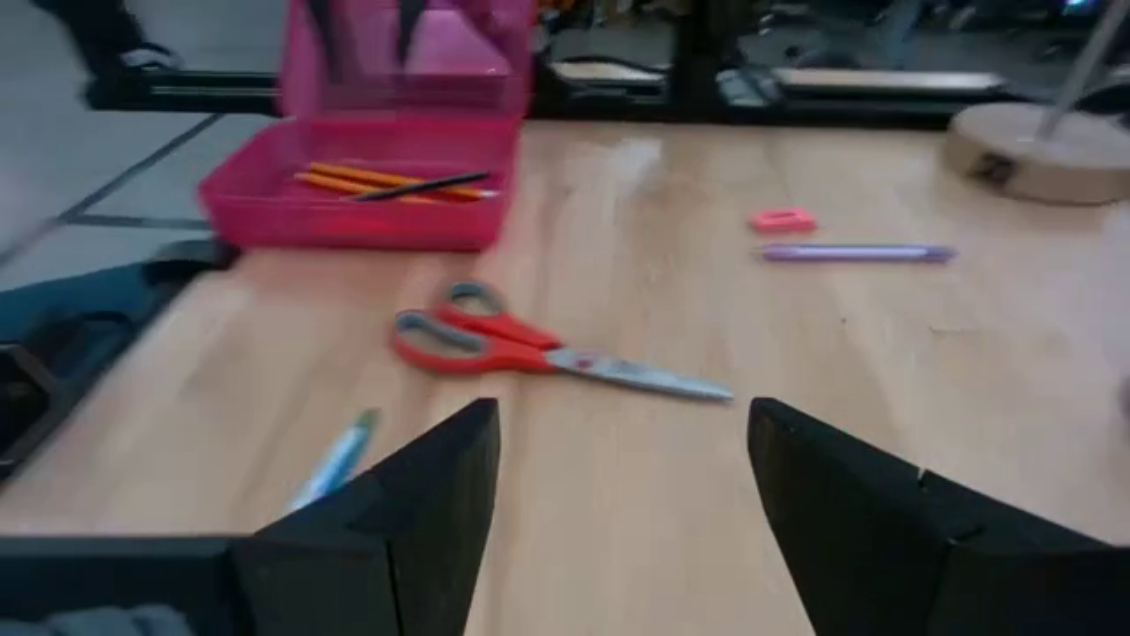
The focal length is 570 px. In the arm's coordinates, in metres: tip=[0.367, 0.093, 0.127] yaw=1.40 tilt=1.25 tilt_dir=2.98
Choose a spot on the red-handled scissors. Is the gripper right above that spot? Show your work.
Red-handled scissors: pixel (456, 338)
Spot straight below the gripper: below the image
Offset right in the image ≈ -0.076 m
Offset up in the image ≈ 0.171 m
Image right, in the arm's axes = (cos(yaw), sin(yaw)) = (cos(1.40), sin(1.40)) = (0.170, 0.985)
Image up, in the arm's axes = (-sin(yaw), cos(yaw)) = (-0.985, 0.170)
Move = offset right · image right + offset up · image up = -0.076 · (0.170, 0.985) + 0.171 · (-0.985, 0.170) = (-0.181, -0.046) m
New position = tip + move = (0.367, 0.093) + (-0.181, -0.046) = (0.186, 0.047) m
Length of the move = √((-0.181)² + (-0.046)²) = 0.187 m
Lined up (within 0.02 m)? 0.187 ≥ 0.02, so no
